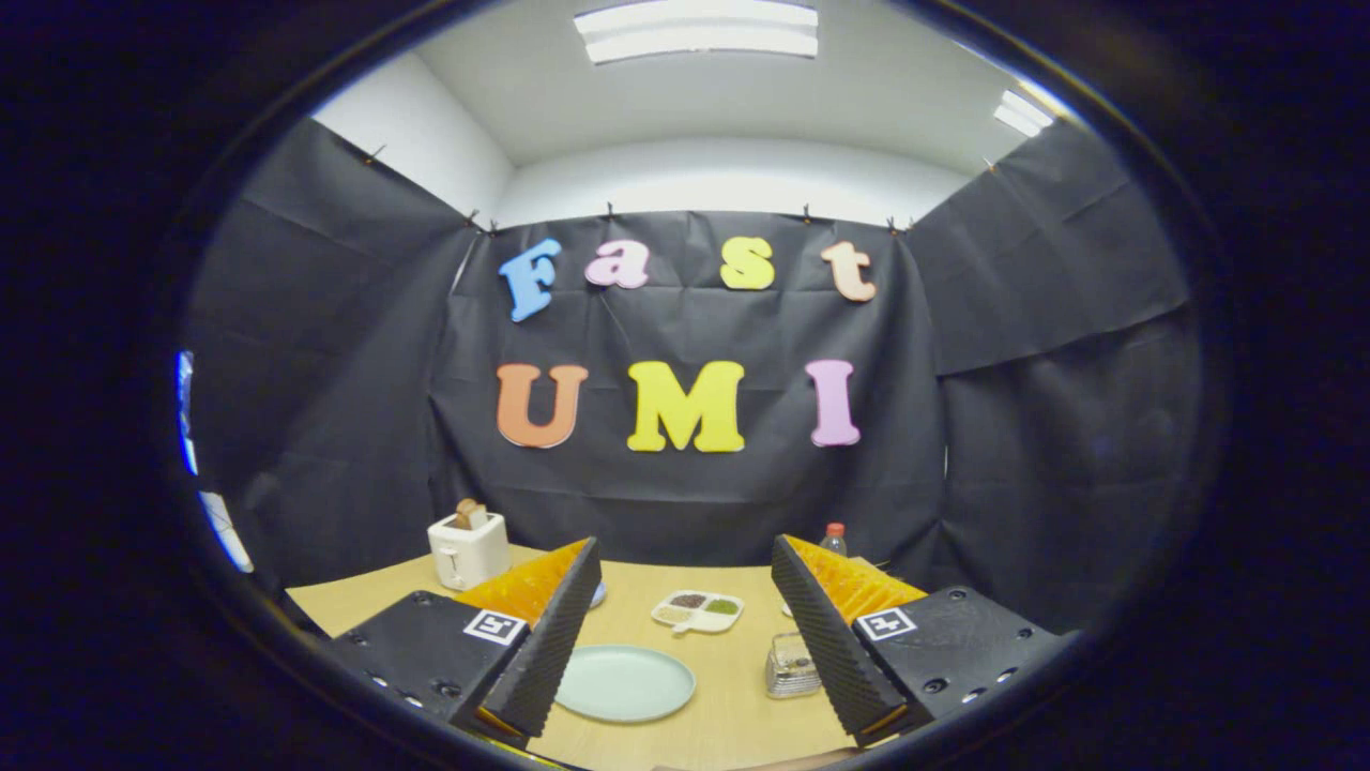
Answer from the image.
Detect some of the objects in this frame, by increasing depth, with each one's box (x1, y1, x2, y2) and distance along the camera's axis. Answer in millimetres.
1. white divided dish: [651, 590, 745, 634]; 496 mm
2. bottle with red cap: [820, 523, 848, 557]; 516 mm
3. orange letter: [497, 363, 588, 449]; 1040 mm
4. yellow letter: [627, 361, 745, 452]; 1061 mm
5. pink letter: [805, 360, 861, 447]; 1064 mm
6. blue letter: [499, 238, 562, 322]; 1165 mm
7. black curtain: [432, 212, 943, 565]; 1166 mm
8. pink letter: [584, 240, 650, 289]; 1188 mm
9. orange letter: [821, 241, 877, 302]; 1189 mm
10. yellow letter: [720, 237, 775, 290]; 1195 mm

